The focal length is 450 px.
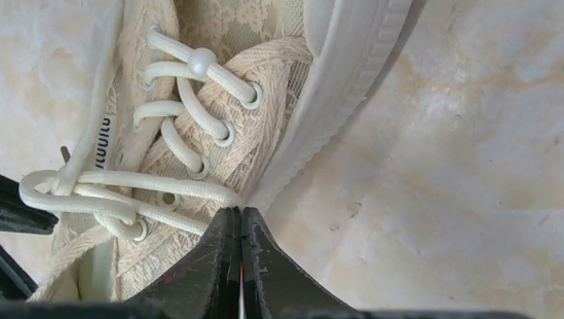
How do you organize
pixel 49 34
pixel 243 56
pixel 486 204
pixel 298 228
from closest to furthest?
pixel 243 56, pixel 486 204, pixel 298 228, pixel 49 34

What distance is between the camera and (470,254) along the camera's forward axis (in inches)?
6.56

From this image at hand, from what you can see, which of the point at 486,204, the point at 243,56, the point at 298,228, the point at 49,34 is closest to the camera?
the point at 243,56

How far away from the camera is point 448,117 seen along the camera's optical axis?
0.16 m

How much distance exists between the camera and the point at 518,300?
0.16 m

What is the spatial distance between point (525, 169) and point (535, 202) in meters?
0.01

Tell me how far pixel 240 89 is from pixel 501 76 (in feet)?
0.28

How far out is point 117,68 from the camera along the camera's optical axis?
0.17 metres

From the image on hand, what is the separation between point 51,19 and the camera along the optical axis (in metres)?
0.26

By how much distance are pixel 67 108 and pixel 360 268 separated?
0.20 metres

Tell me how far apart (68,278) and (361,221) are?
127 mm

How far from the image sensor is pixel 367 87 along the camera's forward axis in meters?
0.16

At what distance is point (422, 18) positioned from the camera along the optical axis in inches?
6.27

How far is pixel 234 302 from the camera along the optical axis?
0.10 metres

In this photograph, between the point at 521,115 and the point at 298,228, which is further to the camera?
the point at 298,228

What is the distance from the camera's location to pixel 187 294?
0.249 ft

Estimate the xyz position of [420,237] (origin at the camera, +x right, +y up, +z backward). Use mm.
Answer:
(53, -30, -175)

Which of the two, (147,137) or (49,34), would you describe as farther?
(49,34)

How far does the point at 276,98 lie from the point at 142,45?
6.1 cm

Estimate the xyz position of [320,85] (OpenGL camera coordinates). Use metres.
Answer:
(0.012, 0.023, -0.139)

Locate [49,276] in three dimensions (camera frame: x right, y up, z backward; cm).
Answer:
(-9.9, -5.0, -18.2)

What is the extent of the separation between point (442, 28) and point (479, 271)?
0.09 meters

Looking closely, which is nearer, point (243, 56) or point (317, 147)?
point (243, 56)
